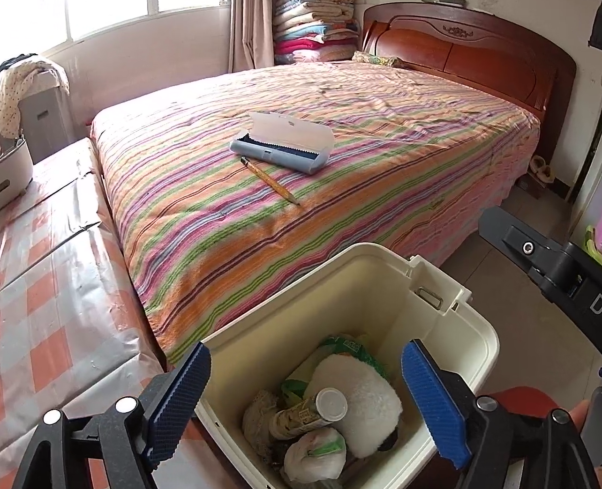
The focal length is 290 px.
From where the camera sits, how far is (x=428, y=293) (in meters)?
0.252

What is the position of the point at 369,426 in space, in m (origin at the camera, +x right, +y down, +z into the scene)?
(0.056, 0.148, 0.198)

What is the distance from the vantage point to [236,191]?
359 mm

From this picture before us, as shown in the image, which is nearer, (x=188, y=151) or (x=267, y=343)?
(x=267, y=343)

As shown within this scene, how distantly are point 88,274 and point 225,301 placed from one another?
0.555ft

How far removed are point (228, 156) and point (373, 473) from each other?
455 millimetres

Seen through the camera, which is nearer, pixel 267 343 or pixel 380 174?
pixel 267 343

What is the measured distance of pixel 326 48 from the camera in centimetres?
200.3

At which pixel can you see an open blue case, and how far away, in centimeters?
(285,144), 41.2 centimeters

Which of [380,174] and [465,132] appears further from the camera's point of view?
[465,132]

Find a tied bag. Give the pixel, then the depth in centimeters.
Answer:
(316, 456), 18.3 centimeters

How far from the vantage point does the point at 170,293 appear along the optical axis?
26.3cm

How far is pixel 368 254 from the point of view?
0.908 ft

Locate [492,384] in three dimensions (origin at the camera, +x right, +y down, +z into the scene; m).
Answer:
(0.525, 0.369, 0.594)

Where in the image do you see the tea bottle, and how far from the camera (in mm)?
[311, 409], 202 mm

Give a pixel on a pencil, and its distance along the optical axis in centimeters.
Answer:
(271,182), 36.5 centimeters

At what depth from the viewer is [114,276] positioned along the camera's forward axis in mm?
263

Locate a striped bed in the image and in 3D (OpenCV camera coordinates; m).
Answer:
[351,161], at (0.075, -0.126, 0.418)

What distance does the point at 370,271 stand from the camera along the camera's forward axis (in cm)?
28.3

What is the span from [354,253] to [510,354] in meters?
0.759

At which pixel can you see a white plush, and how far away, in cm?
(363, 402), 20.7 cm

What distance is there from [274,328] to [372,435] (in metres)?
0.125

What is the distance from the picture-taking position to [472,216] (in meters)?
0.778
